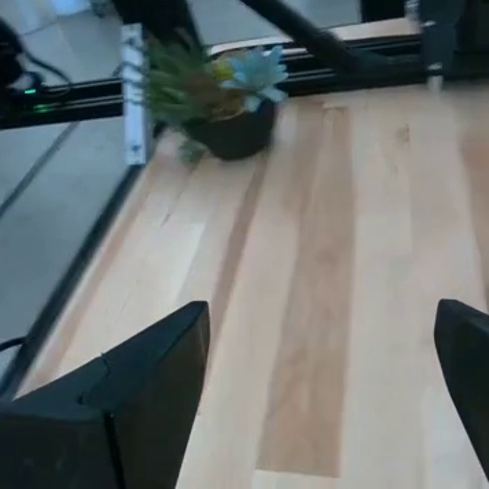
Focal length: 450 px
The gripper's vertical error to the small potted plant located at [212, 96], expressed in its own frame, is 4.0 centimetres up.
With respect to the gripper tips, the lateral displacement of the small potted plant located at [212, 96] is 7.4 centimetres to the left.
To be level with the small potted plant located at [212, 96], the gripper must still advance 31.8 centimetres.
